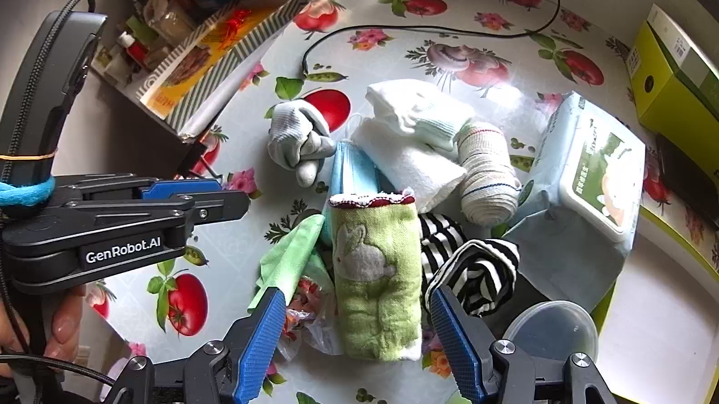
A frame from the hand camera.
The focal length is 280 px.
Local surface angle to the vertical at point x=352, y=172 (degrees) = 58°
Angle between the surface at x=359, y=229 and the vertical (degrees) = 62°
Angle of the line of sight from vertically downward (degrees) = 25°
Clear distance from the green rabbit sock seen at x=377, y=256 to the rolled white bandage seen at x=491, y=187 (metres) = 0.037 m
